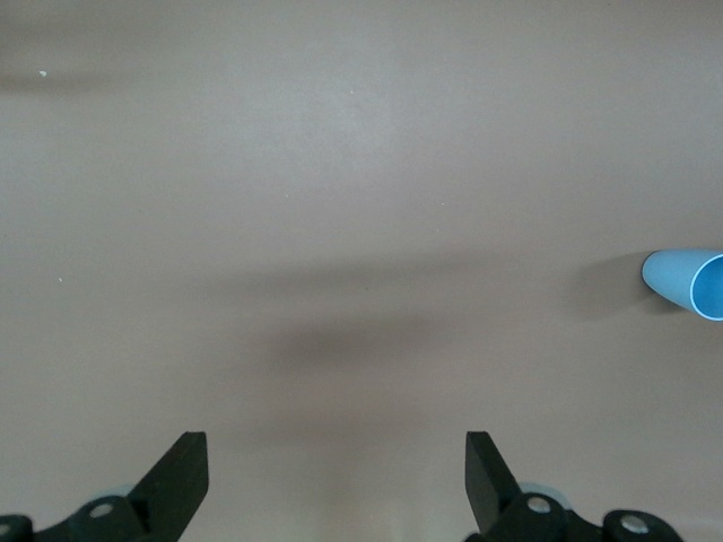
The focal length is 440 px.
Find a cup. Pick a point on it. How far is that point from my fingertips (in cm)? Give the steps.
Where the fingertips would meet: at (337, 441), depth ~ 16.4 cm
Cup: at (685, 283), depth ~ 50.0 cm
Ahead = object depth - fingertip depth = 50.0 - 16.4 = 33.6 cm
Right of the fingertips ~ 38.0 cm
Down from the fingertips ~ -5.3 cm
Total distance = sqrt(ahead**2 + right**2 + down**2) = sqrt(33.6**2 + 38.0**2 + (-5.3)**2) = 51.0 cm
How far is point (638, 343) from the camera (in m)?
0.61
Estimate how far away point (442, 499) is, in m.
0.66
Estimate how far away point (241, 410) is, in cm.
60.9
